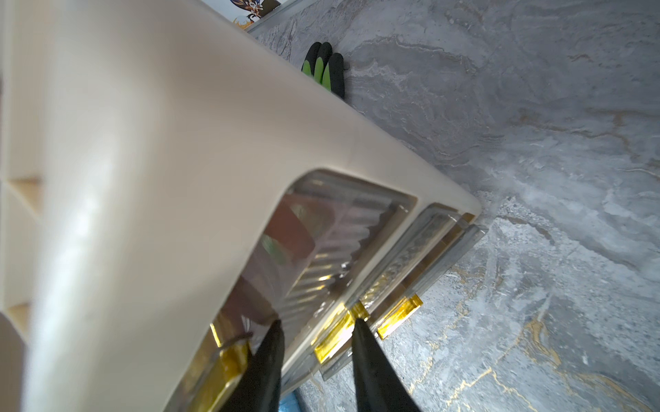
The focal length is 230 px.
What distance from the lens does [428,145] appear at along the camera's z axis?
0.797 feet

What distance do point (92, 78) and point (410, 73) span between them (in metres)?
0.291

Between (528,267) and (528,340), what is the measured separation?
0.052 meters

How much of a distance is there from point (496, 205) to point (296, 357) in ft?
0.654

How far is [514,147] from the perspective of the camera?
0.197 metres

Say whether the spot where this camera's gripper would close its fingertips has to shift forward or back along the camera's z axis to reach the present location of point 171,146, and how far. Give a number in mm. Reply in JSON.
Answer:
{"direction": "back", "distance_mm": 56}

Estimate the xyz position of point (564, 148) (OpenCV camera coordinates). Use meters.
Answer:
(0.189, -0.038, 0.177)

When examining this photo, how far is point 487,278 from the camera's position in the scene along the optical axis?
0.201 meters

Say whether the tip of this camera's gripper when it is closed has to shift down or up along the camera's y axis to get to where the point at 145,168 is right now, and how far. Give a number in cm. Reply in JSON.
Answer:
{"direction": "up", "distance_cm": 5.6}

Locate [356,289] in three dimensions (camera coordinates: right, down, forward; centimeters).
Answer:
(2.1, 4.7, 13.1)

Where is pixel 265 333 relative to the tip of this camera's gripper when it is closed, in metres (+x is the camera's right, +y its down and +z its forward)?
(-0.025, 0.004, 0.007)

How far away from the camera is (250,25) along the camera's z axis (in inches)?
21.22

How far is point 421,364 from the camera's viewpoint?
0.755ft

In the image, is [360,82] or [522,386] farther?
[360,82]

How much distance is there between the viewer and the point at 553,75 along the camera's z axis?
184 millimetres

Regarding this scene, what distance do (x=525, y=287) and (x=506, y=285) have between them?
0.039ft

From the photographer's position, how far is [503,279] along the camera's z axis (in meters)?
0.194

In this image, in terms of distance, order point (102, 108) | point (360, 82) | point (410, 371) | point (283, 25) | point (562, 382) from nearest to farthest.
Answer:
point (102, 108) → point (562, 382) → point (410, 371) → point (360, 82) → point (283, 25)

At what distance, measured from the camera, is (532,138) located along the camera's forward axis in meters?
0.189

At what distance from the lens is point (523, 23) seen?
19.9 centimetres

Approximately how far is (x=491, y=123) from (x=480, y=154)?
0.027 meters

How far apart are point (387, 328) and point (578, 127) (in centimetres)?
20.4

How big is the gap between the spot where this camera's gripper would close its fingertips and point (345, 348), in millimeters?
69

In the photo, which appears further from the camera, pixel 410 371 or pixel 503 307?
pixel 410 371

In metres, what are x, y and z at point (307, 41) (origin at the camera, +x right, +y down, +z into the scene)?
(-0.020, -0.247, 0.381)

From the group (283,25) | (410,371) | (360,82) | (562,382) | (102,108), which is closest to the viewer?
(102,108)

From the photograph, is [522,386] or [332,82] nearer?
[522,386]
